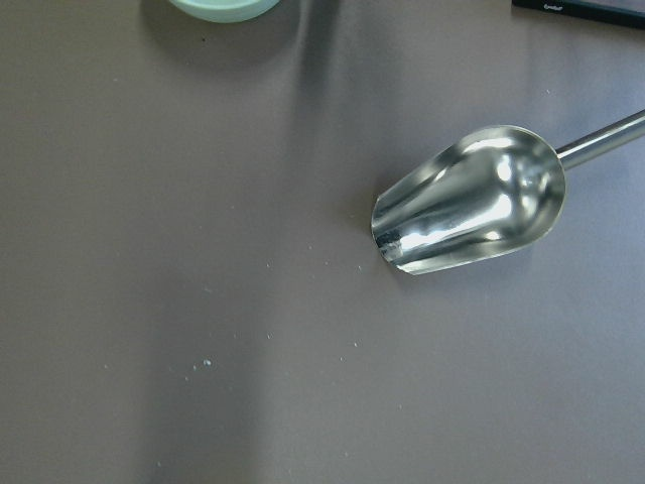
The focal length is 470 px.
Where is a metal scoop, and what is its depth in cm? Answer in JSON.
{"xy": [487, 197], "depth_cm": 36.5}
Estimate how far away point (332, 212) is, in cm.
38.6
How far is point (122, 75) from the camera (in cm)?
38.9
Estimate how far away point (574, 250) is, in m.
0.392
